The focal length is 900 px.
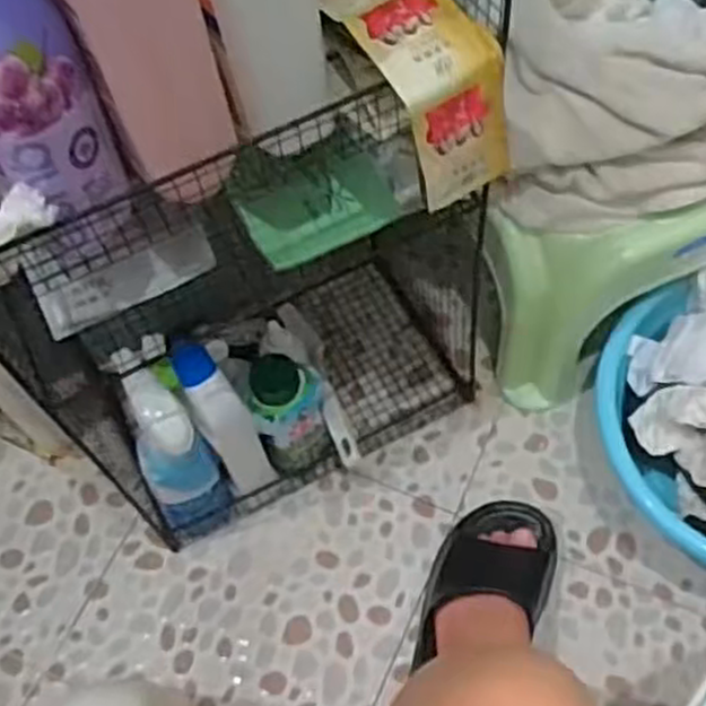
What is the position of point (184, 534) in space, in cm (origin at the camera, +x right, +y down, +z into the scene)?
(-17.0, 18.6, 91.7)

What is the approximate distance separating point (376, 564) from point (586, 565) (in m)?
0.208

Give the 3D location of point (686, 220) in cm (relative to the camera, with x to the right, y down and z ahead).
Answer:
(30.1, -11.9, 79.6)

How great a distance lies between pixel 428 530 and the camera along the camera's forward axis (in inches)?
35.67

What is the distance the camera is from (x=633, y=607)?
2.785 ft

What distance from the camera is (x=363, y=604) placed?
0.868 metres

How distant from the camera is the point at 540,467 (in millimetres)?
924

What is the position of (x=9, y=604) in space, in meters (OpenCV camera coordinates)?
(-0.345, 0.255, 0.914)

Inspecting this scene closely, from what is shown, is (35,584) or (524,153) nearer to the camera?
(524,153)

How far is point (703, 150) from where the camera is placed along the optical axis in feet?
2.511

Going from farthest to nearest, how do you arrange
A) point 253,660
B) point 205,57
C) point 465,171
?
point 253,660 > point 465,171 > point 205,57

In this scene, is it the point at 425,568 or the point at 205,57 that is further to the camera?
the point at 425,568

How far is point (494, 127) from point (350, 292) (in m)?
0.509

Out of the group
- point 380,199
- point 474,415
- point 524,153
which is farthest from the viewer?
point 474,415

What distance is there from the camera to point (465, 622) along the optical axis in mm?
771

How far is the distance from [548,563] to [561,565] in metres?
0.014

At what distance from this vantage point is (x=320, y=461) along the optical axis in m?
0.921

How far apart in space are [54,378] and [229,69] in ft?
1.461

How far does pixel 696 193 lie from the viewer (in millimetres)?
782

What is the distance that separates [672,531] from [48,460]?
0.646 m

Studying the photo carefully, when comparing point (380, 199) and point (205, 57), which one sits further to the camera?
point (380, 199)

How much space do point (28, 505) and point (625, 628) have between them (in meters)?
0.620

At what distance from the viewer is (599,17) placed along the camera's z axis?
2.583ft
